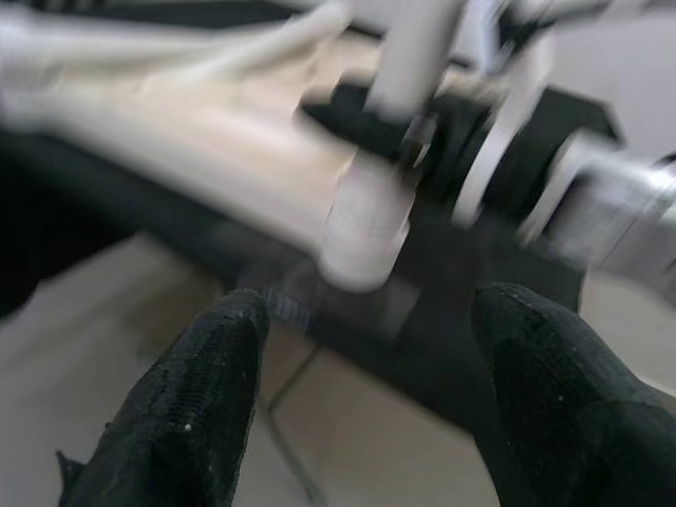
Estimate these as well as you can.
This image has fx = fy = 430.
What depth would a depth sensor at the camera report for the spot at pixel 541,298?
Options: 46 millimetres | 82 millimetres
82 millimetres
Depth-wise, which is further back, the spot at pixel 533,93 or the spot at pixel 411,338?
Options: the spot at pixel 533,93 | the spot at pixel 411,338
the spot at pixel 411,338
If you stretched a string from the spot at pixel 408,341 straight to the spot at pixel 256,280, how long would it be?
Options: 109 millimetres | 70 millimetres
109 millimetres
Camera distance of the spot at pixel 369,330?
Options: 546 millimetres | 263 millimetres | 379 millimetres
263 millimetres
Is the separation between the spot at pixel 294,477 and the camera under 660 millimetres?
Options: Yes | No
No
